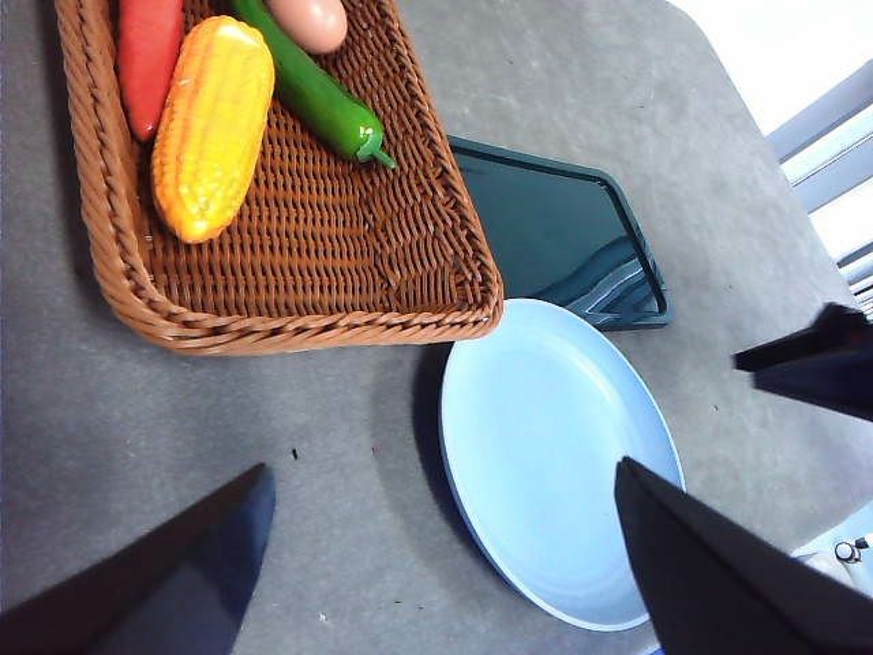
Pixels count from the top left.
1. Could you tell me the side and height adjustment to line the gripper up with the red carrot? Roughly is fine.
That's 146 mm left and 89 mm up.
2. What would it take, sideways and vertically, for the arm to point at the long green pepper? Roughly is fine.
The move is 79 mm left and 73 mm up.
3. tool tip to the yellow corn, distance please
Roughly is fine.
Roughly 229 mm.
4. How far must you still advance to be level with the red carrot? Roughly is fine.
Looks like 226 mm.
